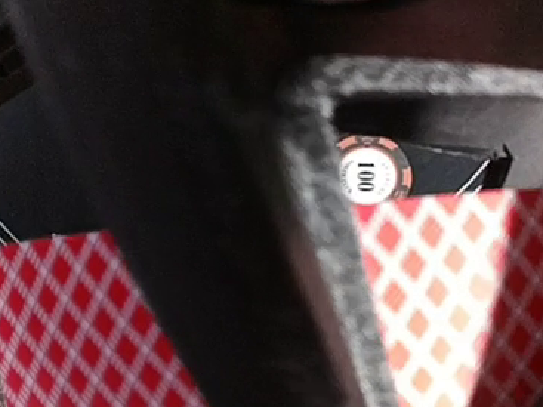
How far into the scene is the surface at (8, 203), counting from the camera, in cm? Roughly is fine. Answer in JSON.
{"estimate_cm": 27}
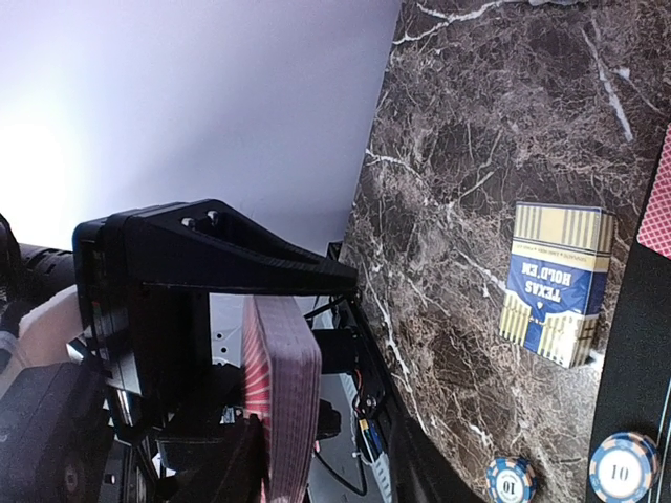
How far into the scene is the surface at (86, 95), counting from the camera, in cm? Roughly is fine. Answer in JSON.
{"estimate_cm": 40}
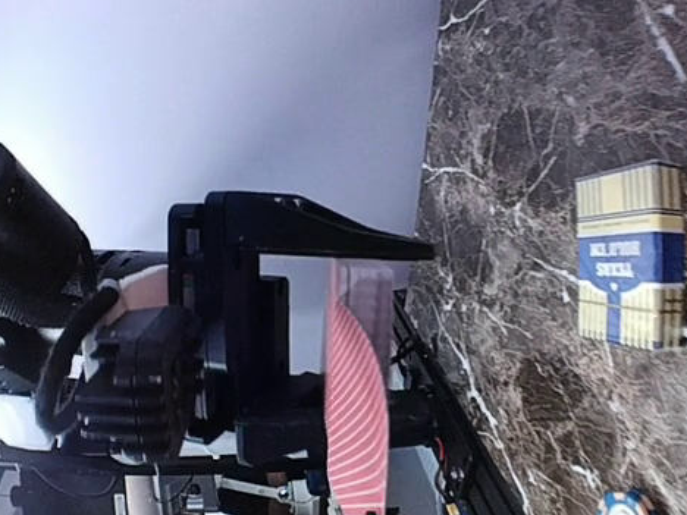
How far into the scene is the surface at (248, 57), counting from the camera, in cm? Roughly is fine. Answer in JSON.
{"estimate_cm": 54}
